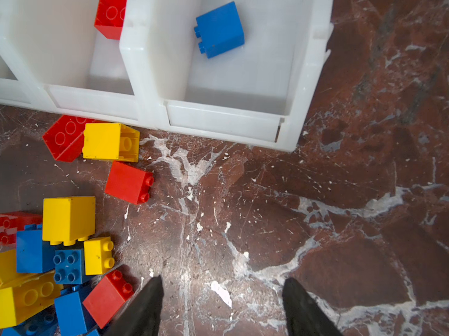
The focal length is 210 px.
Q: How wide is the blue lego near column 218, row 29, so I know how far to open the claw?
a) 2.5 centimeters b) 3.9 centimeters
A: b
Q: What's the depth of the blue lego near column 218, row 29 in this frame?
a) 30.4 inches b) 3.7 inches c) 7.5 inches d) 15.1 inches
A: c
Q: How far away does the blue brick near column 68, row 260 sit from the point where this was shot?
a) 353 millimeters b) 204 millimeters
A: b
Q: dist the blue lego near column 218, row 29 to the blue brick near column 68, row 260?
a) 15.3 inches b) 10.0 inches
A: b
